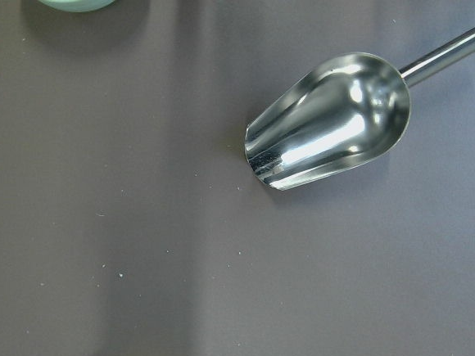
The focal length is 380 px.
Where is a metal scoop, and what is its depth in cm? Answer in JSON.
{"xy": [327, 119], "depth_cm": 34.7}
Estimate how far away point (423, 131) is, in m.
0.36
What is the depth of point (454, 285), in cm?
35.3
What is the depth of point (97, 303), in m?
0.37
